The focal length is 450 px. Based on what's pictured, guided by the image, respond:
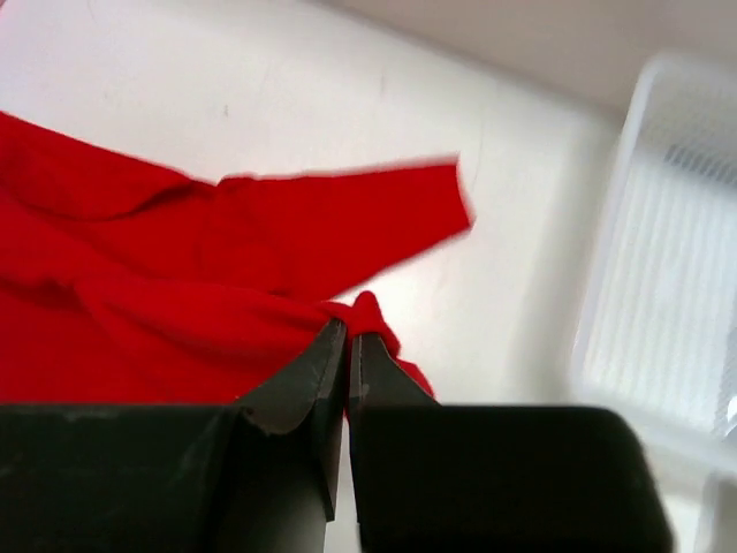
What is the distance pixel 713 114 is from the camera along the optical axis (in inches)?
17.56

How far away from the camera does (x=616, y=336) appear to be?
457 millimetres

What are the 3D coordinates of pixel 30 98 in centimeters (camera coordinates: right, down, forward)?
(-34.9, -19.1, 46.0)

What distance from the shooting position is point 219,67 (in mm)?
485

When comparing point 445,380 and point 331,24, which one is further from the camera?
point 331,24

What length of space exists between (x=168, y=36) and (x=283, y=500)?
1.842 feet

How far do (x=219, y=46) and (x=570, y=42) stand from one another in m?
0.370

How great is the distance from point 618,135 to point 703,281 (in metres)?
0.184

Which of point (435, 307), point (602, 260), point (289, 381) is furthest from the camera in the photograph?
point (435, 307)

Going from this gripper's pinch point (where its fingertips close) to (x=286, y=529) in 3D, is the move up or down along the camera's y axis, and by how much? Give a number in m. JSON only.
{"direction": "down", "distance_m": 0.020}

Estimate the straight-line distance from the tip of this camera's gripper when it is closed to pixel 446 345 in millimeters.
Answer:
306

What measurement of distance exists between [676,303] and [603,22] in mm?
290

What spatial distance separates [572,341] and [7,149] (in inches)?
20.60

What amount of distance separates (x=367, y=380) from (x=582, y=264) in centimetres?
43.7

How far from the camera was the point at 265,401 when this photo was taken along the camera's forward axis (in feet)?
0.271

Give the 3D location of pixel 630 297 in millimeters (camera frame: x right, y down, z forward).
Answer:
(273, 15, 468)

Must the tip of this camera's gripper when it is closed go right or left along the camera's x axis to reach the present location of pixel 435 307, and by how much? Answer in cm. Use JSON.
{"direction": "right", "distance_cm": 7.3}

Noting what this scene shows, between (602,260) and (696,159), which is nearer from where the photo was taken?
(602,260)

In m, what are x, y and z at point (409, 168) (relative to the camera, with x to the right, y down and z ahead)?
(0.042, -0.119, 0.470)

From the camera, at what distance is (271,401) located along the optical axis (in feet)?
0.272

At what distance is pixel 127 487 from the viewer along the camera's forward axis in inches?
1.25

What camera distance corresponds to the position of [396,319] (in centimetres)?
44.2

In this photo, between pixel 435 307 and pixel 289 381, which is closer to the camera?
pixel 289 381

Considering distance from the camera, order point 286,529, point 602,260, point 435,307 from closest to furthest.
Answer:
point 286,529
point 602,260
point 435,307

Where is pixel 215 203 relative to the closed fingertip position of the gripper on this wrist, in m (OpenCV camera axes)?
(-0.140, -0.093, 0.280)

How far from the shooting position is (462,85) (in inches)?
19.84

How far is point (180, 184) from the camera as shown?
0.427 m
